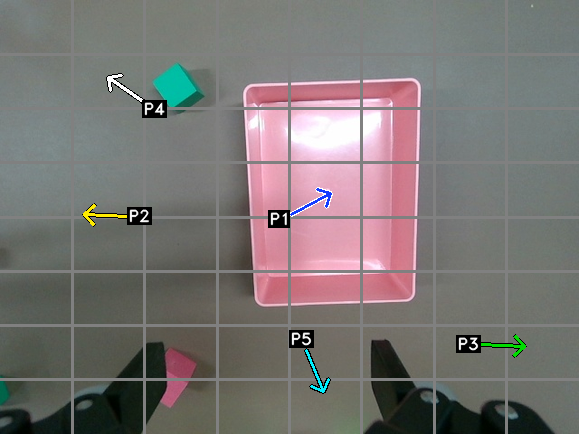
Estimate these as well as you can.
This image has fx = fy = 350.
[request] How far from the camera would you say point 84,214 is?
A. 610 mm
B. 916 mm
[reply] A
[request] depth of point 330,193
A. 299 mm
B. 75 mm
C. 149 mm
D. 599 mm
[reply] D
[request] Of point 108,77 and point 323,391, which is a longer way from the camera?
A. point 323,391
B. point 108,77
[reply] A
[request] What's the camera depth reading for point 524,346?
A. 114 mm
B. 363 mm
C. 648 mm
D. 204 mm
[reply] C
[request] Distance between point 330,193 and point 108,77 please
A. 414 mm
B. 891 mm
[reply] A
